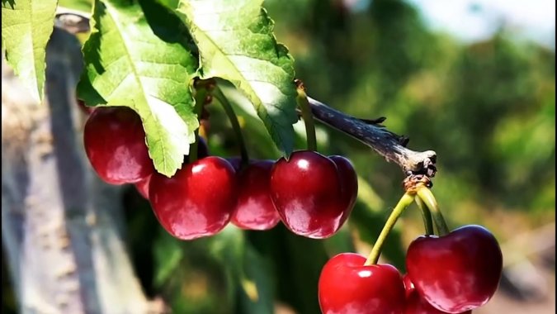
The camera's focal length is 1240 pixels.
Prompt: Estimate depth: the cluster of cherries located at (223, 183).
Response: 34.4 cm

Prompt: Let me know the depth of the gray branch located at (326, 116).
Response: 33.6 cm

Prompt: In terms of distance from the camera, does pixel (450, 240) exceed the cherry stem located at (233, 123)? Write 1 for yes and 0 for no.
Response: 0

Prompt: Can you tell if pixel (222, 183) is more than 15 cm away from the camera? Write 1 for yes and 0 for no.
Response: 1

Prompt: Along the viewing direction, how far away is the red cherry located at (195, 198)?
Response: 34.4 cm

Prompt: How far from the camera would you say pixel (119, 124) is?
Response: 35.2 cm

